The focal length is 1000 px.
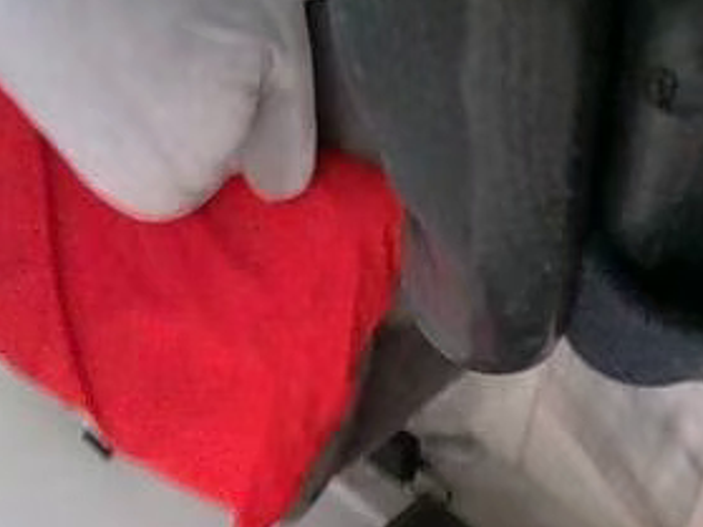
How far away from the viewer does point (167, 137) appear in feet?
2.171

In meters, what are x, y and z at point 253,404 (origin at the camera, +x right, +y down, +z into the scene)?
(-0.076, 0.110, 0.786)

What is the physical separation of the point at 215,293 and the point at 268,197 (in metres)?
0.088

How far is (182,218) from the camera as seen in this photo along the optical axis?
2.534 ft

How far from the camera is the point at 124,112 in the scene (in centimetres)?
65.3

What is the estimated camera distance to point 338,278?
0.755 meters

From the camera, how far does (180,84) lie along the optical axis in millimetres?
640

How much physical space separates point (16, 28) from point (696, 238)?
637 millimetres

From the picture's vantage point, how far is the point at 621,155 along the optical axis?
66 millimetres

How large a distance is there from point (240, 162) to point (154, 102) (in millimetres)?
87

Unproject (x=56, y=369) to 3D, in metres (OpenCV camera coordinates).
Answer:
(-0.236, 0.087, 0.843)

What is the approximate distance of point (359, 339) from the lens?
0.787 metres

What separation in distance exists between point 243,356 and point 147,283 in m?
0.092

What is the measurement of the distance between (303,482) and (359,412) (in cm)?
10.1

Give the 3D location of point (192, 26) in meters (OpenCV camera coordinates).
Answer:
(-0.091, -0.137, 0.631)

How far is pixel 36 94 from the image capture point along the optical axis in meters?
0.669

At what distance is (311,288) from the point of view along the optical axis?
0.754 metres

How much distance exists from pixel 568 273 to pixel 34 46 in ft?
2.045
